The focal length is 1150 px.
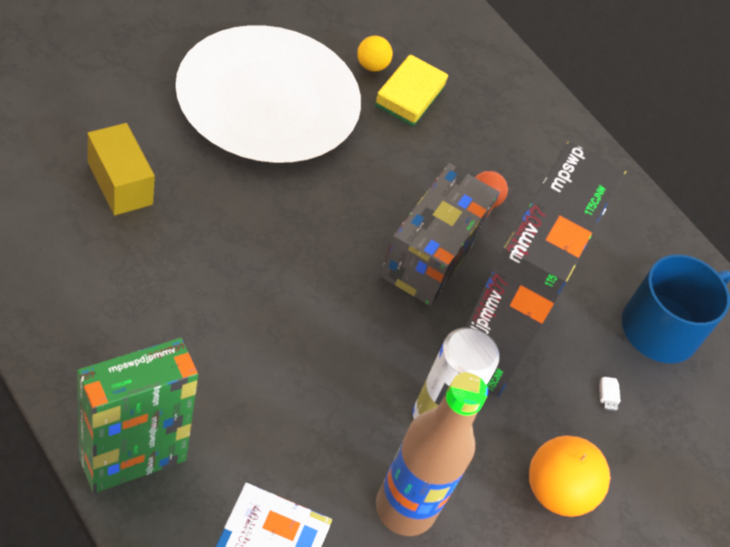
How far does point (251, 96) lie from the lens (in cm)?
135.8

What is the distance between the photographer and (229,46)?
4.551 ft

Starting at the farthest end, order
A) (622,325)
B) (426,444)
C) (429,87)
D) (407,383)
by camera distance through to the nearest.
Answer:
(429,87)
(622,325)
(407,383)
(426,444)

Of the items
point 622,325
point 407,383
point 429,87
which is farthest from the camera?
point 429,87

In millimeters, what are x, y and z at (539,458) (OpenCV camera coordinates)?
(167, 176, 1097)

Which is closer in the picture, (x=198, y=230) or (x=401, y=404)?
(x=401, y=404)

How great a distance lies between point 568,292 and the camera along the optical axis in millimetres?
1285

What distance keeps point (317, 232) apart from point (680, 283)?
40.7 centimetres

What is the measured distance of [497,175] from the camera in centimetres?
130.9

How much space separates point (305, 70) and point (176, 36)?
0.162 meters

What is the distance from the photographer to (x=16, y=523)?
1829 millimetres

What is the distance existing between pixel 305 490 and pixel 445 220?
0.323m

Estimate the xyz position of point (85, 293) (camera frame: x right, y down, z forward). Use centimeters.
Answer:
(-28.4, 2.0, 116.6)

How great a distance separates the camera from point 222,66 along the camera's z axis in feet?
4.505

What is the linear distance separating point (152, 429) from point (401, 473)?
0.720ft

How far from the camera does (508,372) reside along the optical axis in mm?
1149

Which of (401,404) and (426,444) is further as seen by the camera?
(401,404)

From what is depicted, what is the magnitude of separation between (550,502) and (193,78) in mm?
637

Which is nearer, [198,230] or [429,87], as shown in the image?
[198,230]

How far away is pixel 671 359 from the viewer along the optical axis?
1.248 m

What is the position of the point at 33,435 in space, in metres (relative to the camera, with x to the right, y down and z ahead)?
(-0.311, 0.152, 1.078)

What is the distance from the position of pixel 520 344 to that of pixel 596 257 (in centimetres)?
25.7

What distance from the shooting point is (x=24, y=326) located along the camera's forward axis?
1.131 metres
